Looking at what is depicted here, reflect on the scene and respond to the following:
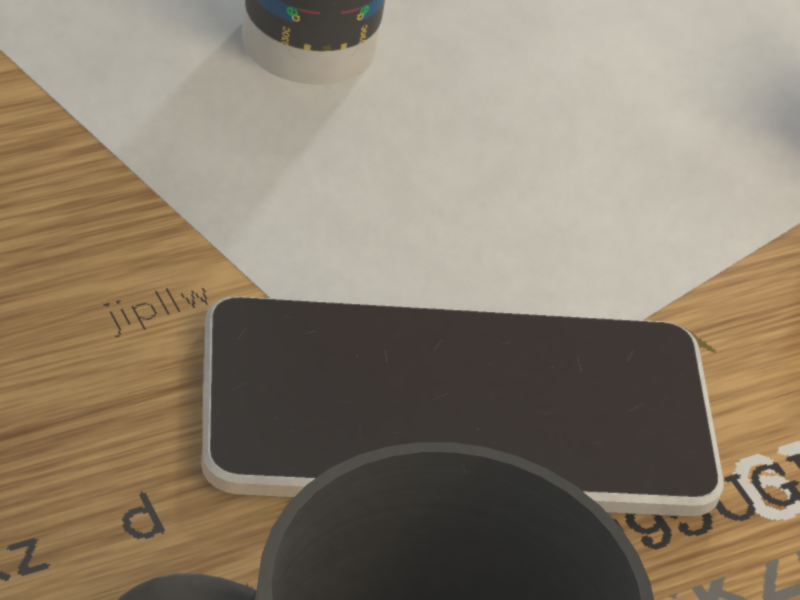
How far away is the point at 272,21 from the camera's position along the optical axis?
0.775m

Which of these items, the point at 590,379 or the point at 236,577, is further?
the point at 590,379

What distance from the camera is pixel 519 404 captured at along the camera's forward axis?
68.6cm

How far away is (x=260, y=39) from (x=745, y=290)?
18.7 cm

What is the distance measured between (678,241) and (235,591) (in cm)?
28.9

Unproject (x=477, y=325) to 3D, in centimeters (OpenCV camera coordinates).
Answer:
(2.4, 0.8, 70.7)

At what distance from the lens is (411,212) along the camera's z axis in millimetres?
750

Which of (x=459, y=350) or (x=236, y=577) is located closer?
(x=236, y=577)

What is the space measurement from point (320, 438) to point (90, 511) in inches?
2.76

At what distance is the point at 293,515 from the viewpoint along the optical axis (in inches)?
20.13

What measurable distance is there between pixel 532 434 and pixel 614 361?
0.139ft

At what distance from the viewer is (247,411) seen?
670 millimetres

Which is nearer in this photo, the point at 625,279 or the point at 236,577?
the point at 236,577

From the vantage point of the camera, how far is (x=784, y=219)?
0.772 m

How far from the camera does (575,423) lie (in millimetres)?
683

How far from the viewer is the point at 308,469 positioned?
0.657m

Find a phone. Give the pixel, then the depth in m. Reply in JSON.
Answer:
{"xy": [461, 388], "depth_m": 0.687}

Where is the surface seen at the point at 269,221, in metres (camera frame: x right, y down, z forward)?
(-0.042, -0.025, 0.738)
